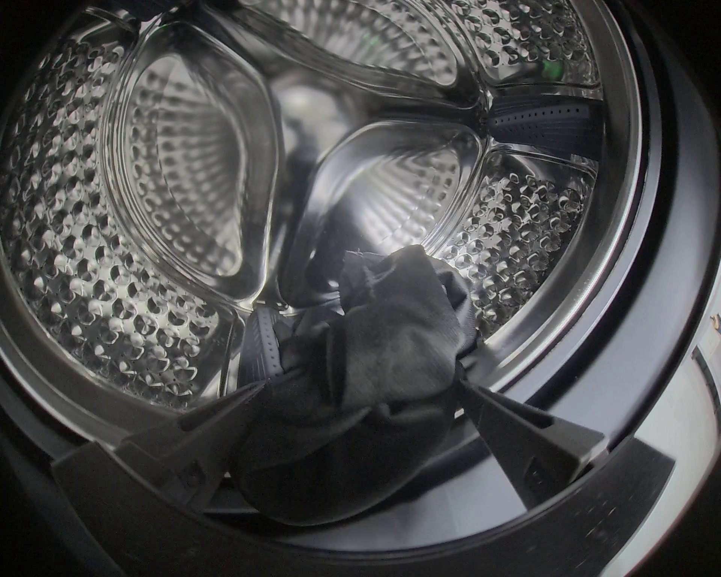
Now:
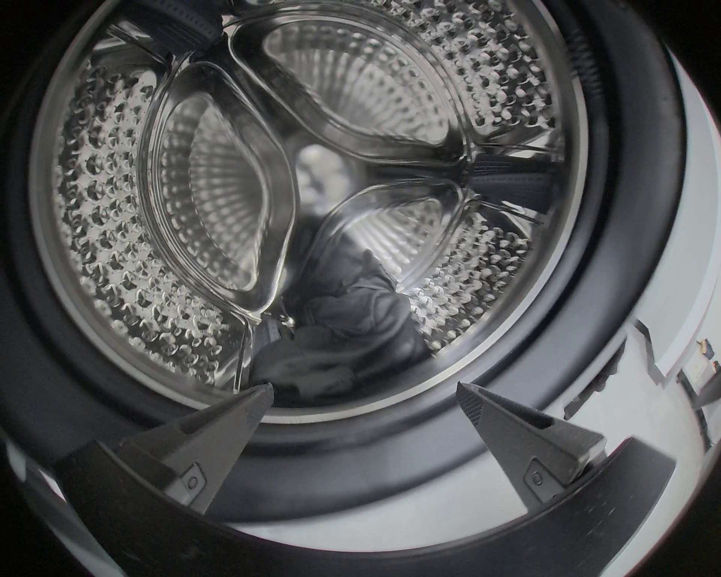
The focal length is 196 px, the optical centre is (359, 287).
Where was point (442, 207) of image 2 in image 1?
[460, 161]
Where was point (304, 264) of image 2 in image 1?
[297, 233]
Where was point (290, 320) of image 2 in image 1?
[288, 309]
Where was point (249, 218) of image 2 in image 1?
[227, 183]
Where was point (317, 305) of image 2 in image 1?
[317, 286]
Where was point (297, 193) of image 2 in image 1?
[281, 138]
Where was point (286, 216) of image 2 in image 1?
[270, 171]
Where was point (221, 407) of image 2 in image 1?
on the gripper
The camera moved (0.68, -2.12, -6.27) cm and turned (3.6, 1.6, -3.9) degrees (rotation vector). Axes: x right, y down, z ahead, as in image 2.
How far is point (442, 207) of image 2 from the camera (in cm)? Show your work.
Same point in image 1: (460, 161)
Lens distortion: too large to triangulate
Depth ≈ 31.3 cm
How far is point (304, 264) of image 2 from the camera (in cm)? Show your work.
Same point in image 1: (297, 233)
Lens distortion: small
Without the rotation = (297, 233) rotated by (-3.6, -1.6, 3.9) degrees = (295, 241)
Parallax in y = 241 - 264 = -23 px
Pixels from centre = 241 - 287 = -46 px
Depth = (focal length * move down - pixels from centre * move ahead) / parallax = (196 * (-2.12) - (-46) * (-6.27)) / (-23) = (-415.52 - 288.42) / (-23) = -703.94 / (-23) = 30.6 cm
